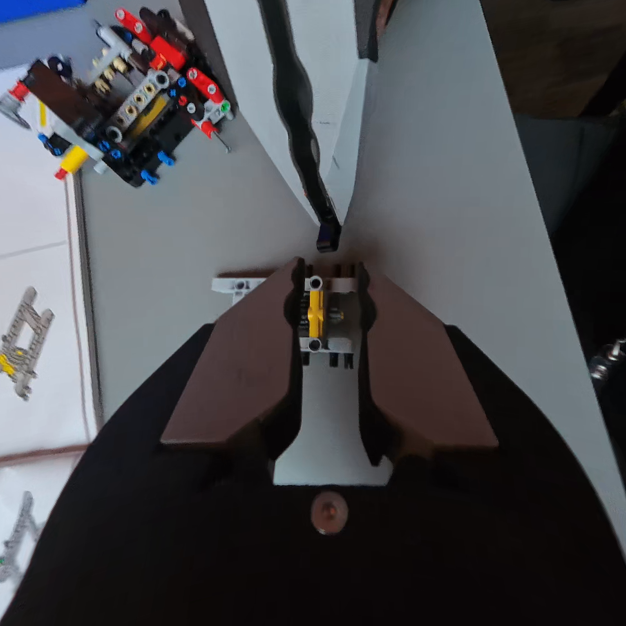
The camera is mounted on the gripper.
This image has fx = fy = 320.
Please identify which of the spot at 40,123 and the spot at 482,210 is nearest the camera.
The spot at 482,210 is closer to the camera.
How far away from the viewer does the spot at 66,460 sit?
191 millimeters, roughly.
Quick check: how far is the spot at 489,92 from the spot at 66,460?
Looks like 330 millimeters.
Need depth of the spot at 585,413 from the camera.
I'd estimate 164 millimeters.
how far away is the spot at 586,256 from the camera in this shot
The camera is 217 millimeters from the spot at 586,256.
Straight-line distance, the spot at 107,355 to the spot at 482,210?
The distance is about 244 millimeters.
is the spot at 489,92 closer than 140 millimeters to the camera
No
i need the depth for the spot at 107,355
Approximately 205 millimeters.
